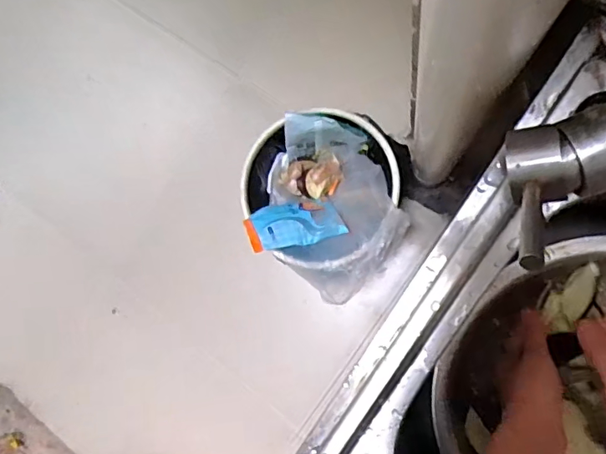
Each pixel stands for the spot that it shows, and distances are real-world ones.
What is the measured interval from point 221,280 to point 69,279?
15.84 inches

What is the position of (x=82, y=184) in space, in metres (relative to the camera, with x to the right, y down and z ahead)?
(-0.554, -0.106, 1.208)

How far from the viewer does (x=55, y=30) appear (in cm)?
114.1

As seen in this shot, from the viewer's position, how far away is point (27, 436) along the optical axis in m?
1.166

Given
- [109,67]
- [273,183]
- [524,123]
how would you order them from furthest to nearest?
[109,67] > [273,183] > [524,123]

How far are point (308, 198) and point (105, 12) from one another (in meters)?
0.697

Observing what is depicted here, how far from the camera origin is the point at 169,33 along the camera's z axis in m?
1.139

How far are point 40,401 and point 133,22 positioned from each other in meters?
0.950

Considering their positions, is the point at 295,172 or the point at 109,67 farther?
the point at 109,67

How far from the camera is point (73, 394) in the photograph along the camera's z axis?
1.193 m

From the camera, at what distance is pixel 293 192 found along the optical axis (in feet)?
2.811

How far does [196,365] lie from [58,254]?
465 mm

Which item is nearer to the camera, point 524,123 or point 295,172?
point 524,123

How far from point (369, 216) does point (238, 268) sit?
50.6 centimetres

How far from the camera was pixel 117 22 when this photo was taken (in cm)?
112.6

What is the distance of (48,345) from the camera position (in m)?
1.230

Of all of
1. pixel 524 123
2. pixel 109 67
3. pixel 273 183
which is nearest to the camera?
pixel 524 123

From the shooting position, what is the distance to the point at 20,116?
47.89 inches

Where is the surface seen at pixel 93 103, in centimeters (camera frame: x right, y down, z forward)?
(-50.8, -30.1, 116.7)

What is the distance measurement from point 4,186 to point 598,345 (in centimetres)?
128.5

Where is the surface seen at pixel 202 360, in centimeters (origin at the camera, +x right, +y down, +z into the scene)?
(-24.4, 32.3, 117.6)

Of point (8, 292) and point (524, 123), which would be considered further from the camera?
point (8, 292)

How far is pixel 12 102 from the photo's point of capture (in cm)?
121.8
